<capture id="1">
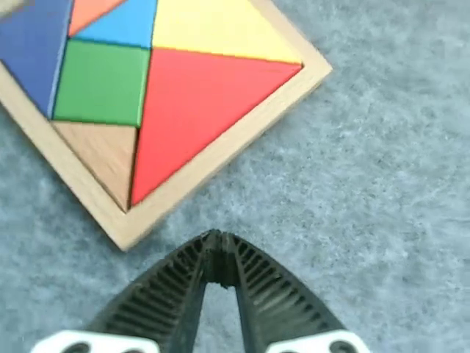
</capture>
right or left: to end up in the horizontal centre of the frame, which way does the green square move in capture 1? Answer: Right.
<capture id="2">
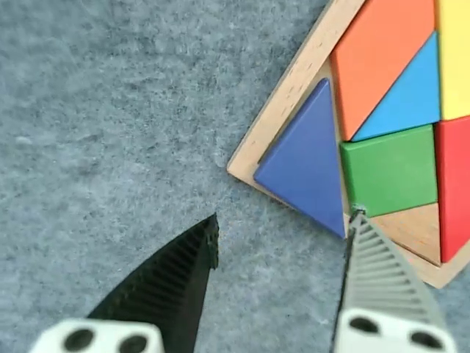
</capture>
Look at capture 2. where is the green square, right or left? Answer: Right.
